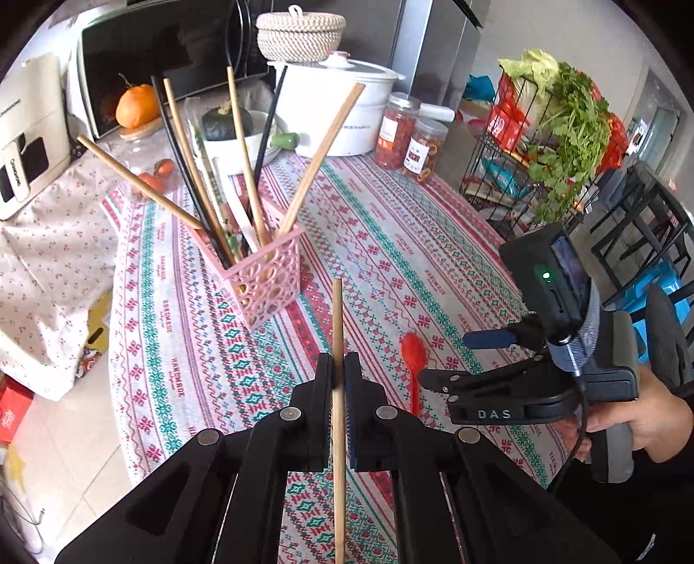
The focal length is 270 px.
<question>is the patterned tablecloth seen at x=390, y=242 further away than 57cm from cam
A) No
B) Yes</question>
<answer>A) No</answer>
<question>The white lidded pot seen at x=307, y=105 is how far from the camera?
A) 110.5cm
B) 63.6cm
C) 36.6cm
D) 192.2cm</question>
<answer>C) 36.6cm</answer>
<question>Depth of point x=378, y=166 from the viewer?
A) 139.1cm
B) 47.9cm
C) 81.6cm</question>
<answer>B) 47.9cm</answer>
<question>Work out how far the dark green squash seen at x=226, y=123 is from point x=280, y=286.
A) 63.1cm
B) 30.7cm</question>
<answer>B) 30.7cm</answer>
<question>Camera distance of point x=401, y=155?
A) 20.9cm
B) 44.8cm
C) 96.3cm</question>
<answer>B) 44.8cm</answer>
<question>Measure how far the patterned tablecloth seen at x=390, y=242 and the white lidded pot seen at x=307, y=105 are from each other.
A) 59.4cm
B) 12.8cm
C) 127.8cm
D) 27.6cm</question>
<answer>D) 27.6cm</answer>
<question>Determine the distance from point x=410, y=513 to point x=345, y=179.
A) 27.3cm
B) 16.1cm
C) 46.1cm</question>
<answer>C) 46.1cm</answer>
<question>Point x=378, y=166 to point x=401, y=155, how far?
A) 3.3cm
B) 8.4cm
C) 5.2cm
D) 13.5cm</question>
<answer>C) 5.2cm</answer>
